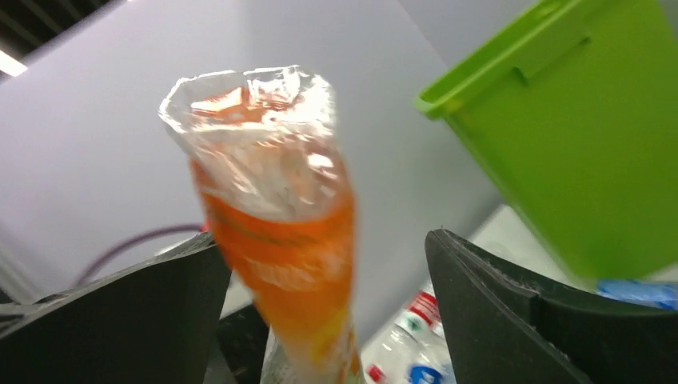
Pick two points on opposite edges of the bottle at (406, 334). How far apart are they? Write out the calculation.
Actual size ≈ 6.6 cm
Edge pixels: (392, 326), (421, 343)
Size in the image = √((421 - 392)² + (343 - 326)²) = 34 px
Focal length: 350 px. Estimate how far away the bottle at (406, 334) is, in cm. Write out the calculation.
Distance = focal length × actual size / size in the image = 350 × 6.6 / 34 = 67.9 cm
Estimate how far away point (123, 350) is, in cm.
7.1
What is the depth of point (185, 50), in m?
0.761
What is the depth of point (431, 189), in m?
0.892
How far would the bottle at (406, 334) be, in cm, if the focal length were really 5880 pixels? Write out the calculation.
Distance = focal length × actual size / size in the image = 5880 × 6.6 / 34 = 1141.4 cm
